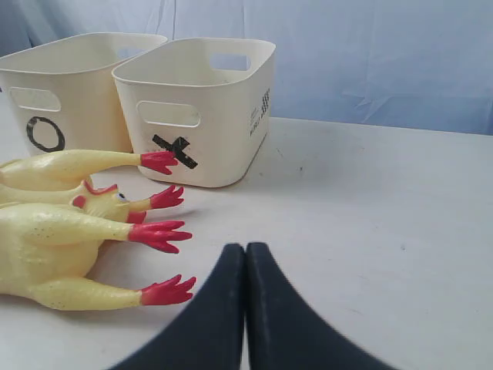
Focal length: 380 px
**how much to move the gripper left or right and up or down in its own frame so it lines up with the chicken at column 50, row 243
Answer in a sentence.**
To line the gripper up with the chicken at column 50, row 243 in its own frame, it should move 0.152 m to the left and 0.090 m down.

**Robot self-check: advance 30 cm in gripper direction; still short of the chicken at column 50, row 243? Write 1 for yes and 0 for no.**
0

